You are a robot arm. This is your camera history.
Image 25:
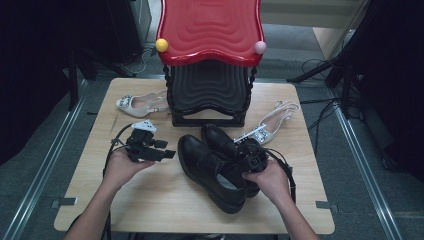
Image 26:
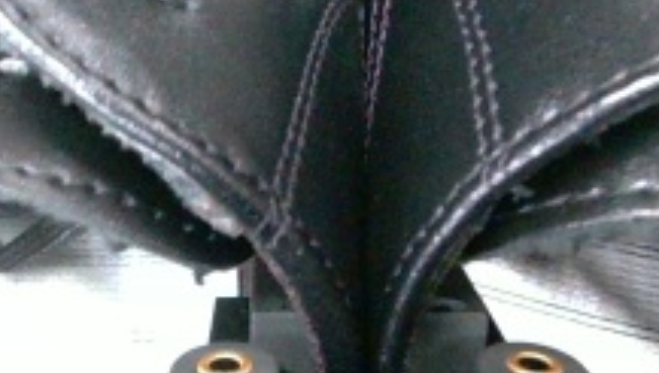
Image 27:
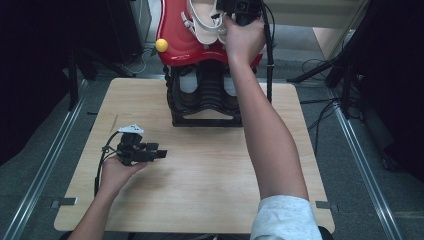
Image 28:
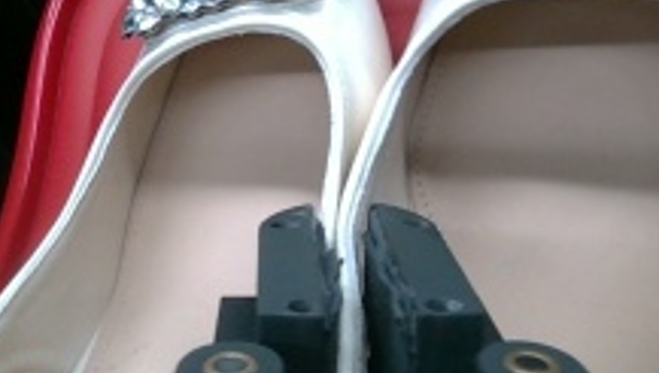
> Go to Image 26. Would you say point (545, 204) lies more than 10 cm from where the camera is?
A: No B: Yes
A
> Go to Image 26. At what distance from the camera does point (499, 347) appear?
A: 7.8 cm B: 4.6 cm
A
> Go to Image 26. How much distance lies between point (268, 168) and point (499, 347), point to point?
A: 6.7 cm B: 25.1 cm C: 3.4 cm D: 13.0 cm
C
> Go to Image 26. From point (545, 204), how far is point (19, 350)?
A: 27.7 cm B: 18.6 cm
B
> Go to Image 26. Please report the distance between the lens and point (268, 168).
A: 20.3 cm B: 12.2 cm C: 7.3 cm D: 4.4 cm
C
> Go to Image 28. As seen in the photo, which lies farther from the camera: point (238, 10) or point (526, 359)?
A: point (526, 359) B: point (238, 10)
B
